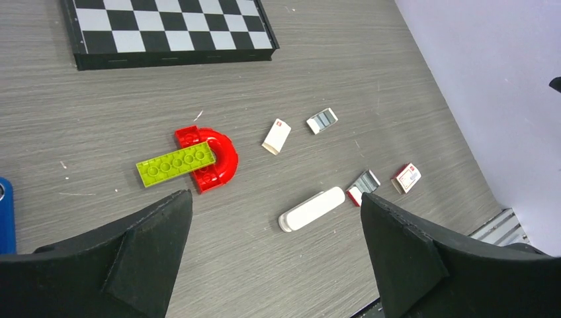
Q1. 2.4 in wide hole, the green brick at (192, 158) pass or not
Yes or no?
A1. Yes

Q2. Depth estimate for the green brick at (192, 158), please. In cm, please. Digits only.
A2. 38.9

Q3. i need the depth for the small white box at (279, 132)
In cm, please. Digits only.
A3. 48.3

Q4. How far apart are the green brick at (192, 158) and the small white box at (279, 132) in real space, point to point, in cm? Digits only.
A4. 15.8

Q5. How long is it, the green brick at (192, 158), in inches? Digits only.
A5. 3.8

